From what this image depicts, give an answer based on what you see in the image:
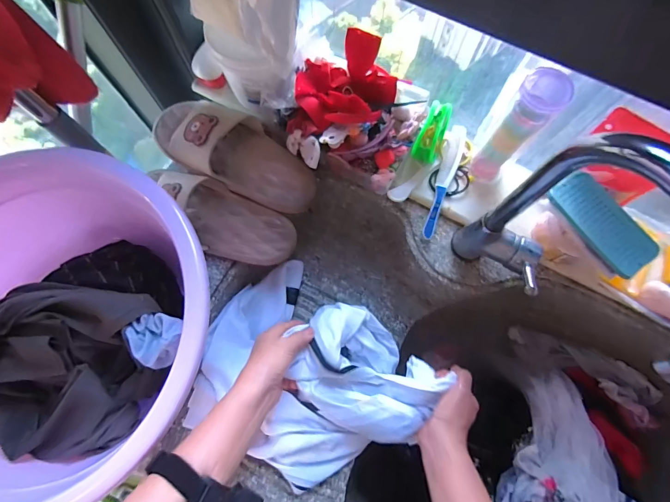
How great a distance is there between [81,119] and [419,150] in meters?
0.467

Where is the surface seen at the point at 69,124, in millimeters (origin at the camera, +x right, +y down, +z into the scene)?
(-321, -153, 442)

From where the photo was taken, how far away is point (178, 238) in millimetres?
390

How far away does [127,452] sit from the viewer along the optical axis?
0.345 metres

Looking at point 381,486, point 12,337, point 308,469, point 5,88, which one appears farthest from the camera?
point 381,486

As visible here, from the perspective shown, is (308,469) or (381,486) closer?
(308,469)

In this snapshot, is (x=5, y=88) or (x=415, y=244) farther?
(x=415, y=244)

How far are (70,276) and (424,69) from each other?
0.562m

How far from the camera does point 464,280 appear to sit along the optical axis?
54.1 centimetres

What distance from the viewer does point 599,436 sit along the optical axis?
0.586m

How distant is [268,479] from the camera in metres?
0.497

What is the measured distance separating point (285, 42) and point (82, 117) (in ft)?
0.952

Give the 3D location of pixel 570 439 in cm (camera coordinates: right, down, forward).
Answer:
(37.9, 30.4, 58.8)

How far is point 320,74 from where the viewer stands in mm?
533

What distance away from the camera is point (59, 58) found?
38.8 cm

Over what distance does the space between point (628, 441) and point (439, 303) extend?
0.353m

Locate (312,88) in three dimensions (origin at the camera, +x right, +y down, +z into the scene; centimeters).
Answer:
(-3.3, -23.2, 52.0)

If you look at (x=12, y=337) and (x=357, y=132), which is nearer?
(x=12, y=337)

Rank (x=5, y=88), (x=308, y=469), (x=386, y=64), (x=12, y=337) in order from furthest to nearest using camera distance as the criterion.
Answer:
(x=386, y=64)
(x=308, y=469)
(x=12, y=337)
(x=5, y=88)

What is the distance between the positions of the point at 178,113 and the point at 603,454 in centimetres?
85.4

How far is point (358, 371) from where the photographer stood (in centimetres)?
47.4

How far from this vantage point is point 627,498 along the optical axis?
1.844 ft

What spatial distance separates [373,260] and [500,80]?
333mm
